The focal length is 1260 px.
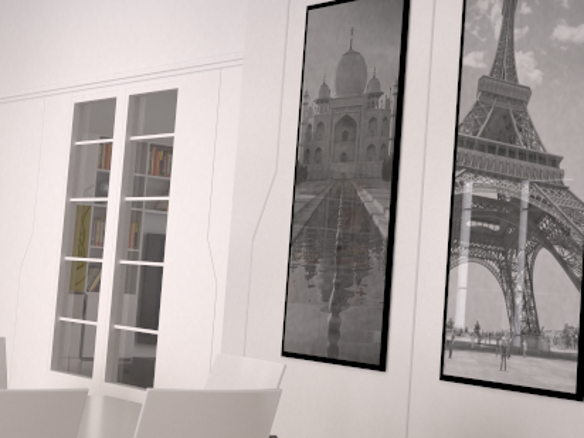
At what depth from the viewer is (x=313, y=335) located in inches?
240

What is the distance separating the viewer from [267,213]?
257 inches

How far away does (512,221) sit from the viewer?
512cm

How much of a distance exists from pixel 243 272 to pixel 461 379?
1.71m

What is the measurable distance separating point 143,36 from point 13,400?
5023mm

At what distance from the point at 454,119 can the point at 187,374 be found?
2.61 meters

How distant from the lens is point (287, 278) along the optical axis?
20.8 feet

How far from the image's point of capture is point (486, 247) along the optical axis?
5221mm

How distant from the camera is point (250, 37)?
6.79m

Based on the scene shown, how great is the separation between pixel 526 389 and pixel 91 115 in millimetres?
4511

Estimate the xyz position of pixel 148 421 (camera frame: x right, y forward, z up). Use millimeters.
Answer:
(-409, 3621, -576)

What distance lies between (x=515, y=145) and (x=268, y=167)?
175 cm

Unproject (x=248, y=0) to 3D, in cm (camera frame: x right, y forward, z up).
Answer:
(-24, 683, 119)

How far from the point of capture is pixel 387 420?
5647 mm

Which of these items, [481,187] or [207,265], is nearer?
[481,187]

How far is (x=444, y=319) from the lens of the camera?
213 inches

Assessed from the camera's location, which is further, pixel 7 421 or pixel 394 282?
pixel 394 282

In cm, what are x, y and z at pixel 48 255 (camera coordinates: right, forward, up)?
(-169, 884, -25)

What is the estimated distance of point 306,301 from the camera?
6167 mm

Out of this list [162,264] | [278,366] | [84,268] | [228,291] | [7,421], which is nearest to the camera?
[7,421]

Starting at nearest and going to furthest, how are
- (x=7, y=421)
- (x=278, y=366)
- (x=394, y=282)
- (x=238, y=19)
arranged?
(x=7, y=421) → (x=278, y=366) → (x=394, y=282) → (x=238, y=19)

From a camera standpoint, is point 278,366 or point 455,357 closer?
point 278,366

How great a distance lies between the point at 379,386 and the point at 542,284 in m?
1.08
